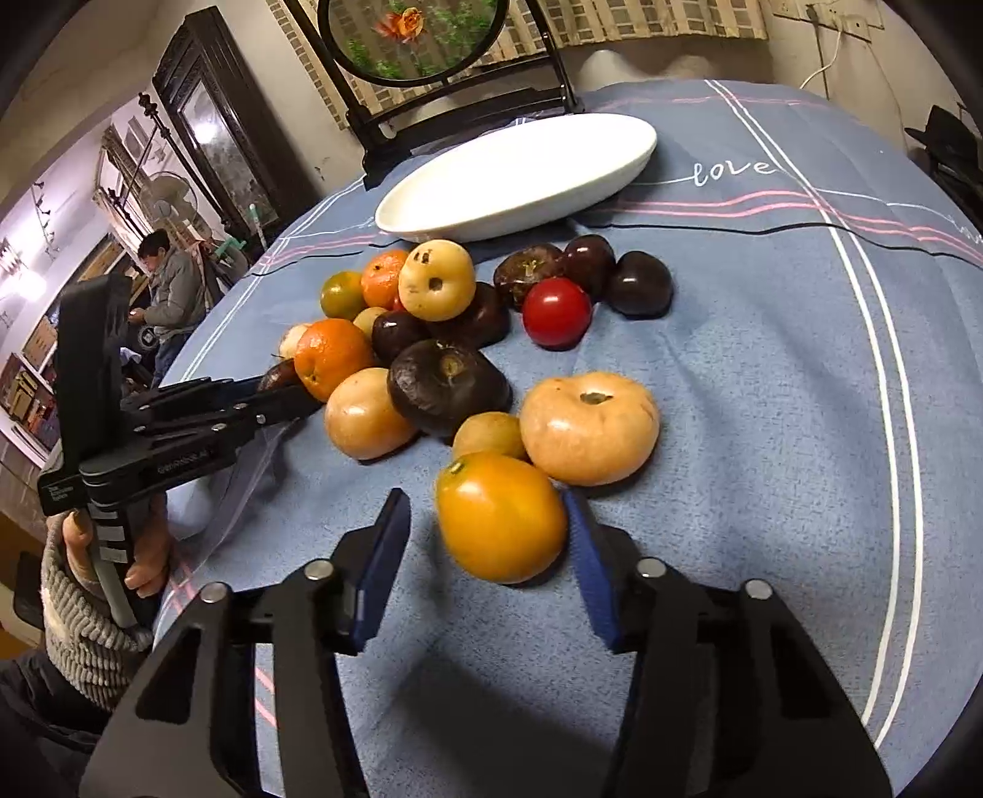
Width of the peach-coloured fruit at column 590, row 426 please. No need to be exact. Answer in a sentence.
Answer:
The real-world width of the peach-coloured fruit at column 590, row 426 is close to 43 millimeters.
What depth would a depth sensor at the camera report for the peach-coloured fruit at column 590, row 426? No need to be exact. Answer in a sentence.
Answer:
The peach-coloured fruit at column 590, row 426 sits 103 millimeters from the camera.
The yellow-orange fruit at column 500, row 516 from the peach-coloured fruit at column 590, row 426, distance? No need to be exact. Answer in a sentence.
Answer:
Measured point to point, the yellow-orange fruit at column 500, row 516 and the peach-coloured fruit at column 590, row 426 are 35 millimeters apart.
what is distance of the yellow-orange fruit at column 500, row 516 to the camera
No need to be exact. Answer in a sentence.
Answer:
The estimated depth of the yellow-orange fruit at column 500, row 516 from the camera is 97 millimeters.
